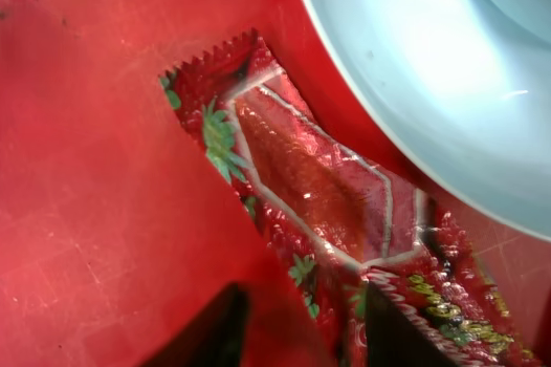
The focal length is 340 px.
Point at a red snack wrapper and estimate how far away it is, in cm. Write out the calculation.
Pixel: (338, 213)
Endpoints: (281, 258), (403, 179)
Apparent span = √((403 - 281)² + (258 - 179)²) = 145 px
Physical span ≈ 4.1 cm
Distance from the camera = focal length · physical span / apparent span = 340 · 4.1 / 145 = 9.6 cm
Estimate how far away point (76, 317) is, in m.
0.10
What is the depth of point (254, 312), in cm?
10.3
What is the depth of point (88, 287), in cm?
10.0
